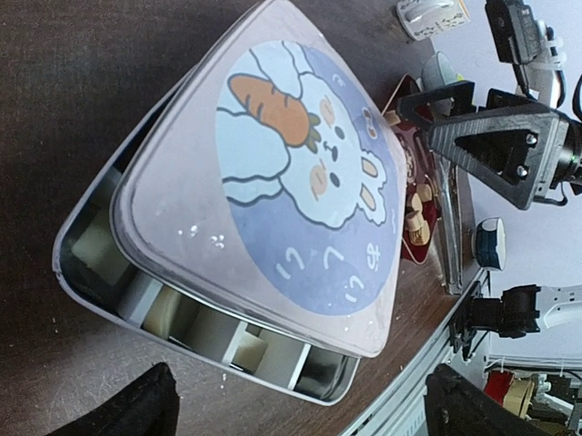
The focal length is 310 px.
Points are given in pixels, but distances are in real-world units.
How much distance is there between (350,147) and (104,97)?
14.8 centimetres

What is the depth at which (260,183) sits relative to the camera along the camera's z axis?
0.122 metres

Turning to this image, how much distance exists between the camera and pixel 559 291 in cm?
37.1

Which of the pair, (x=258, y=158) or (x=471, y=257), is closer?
(x=258, y=158)

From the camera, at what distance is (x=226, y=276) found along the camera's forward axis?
107 mm

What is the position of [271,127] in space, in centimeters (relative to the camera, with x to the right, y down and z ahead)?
(-1.2, -4.4, 13.0)

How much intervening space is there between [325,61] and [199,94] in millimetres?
103

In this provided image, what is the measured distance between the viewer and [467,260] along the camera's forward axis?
1.786 feet

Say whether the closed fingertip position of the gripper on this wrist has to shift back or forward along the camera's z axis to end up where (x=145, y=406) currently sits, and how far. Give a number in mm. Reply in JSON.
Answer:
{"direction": "back", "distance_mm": 22}

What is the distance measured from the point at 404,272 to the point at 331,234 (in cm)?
23.3

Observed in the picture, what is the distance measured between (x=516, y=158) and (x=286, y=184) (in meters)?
0.142

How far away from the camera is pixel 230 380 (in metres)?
0.182

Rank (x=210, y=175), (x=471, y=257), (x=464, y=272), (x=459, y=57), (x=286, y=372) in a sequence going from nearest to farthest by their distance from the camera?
1. (x=210, y=175)
2. (x=286, y=372)
3. (x=464, y=272)
4. (x=471, y=257)
5. (x=459, y=57)

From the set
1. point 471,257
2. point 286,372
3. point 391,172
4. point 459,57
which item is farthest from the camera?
point 459,57

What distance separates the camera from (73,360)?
0.118m

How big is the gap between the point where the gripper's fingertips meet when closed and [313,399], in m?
0.078

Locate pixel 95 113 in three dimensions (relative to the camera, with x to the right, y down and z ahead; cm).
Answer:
(-11.4, -6.3, 13.7)

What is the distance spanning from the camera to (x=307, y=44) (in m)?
0.165

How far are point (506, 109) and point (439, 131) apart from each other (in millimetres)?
46

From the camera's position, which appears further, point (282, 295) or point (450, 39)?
point (450, 39)

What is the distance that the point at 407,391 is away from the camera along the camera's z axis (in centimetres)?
34.4

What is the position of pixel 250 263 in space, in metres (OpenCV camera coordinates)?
(-0.018, 0.014, 0.115)

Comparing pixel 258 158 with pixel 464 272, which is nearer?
pixel 258 158

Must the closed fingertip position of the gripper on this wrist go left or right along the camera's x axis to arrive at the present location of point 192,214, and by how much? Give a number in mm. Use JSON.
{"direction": "left", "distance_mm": 37}

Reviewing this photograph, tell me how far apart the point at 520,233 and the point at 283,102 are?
0.681 m

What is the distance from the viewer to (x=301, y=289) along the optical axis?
5.15 inches

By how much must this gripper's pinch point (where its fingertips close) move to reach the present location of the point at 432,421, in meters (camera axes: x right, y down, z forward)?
(0.044, 0.013, -0.010)
